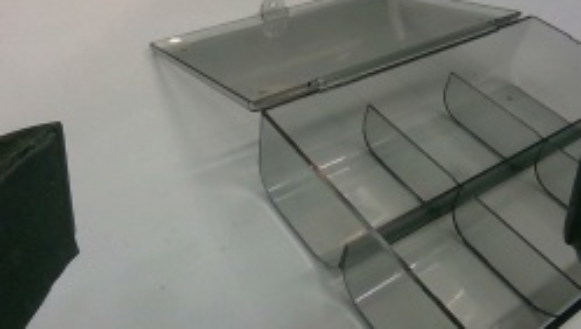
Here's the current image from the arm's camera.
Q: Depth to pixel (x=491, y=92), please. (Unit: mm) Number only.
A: 305
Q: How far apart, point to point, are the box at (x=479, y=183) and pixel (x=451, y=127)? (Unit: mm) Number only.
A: 61
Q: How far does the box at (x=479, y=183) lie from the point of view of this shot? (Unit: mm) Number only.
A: 223
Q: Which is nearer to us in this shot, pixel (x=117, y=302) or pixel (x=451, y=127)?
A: pixel (x=117, y=302)
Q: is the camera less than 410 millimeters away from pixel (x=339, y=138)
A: yes
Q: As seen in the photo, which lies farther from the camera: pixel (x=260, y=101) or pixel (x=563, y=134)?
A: pixel (x=563, y=134)
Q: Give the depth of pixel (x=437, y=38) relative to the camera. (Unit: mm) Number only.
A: 264
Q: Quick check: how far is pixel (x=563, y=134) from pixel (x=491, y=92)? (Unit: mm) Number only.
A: 66
